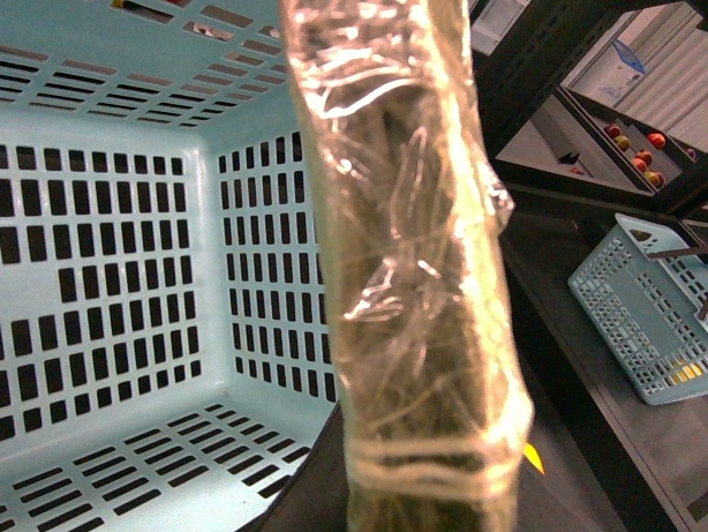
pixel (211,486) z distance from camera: 24 centimetres
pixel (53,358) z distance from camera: 27 centimetres
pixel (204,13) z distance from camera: 19 centimetres
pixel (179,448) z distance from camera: 28 centimetres
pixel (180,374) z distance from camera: 33 centimetres
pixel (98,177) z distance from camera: 29 centimetres
